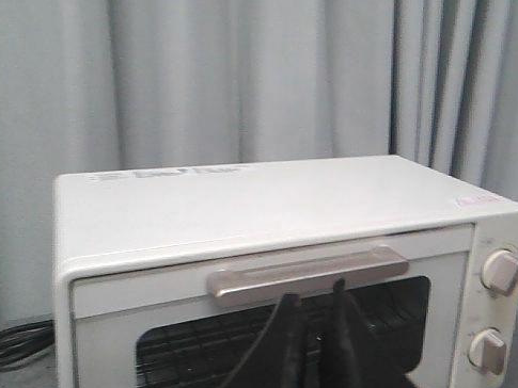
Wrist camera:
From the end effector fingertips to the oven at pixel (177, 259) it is 20.7 centimeters.
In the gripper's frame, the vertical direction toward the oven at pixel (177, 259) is down.
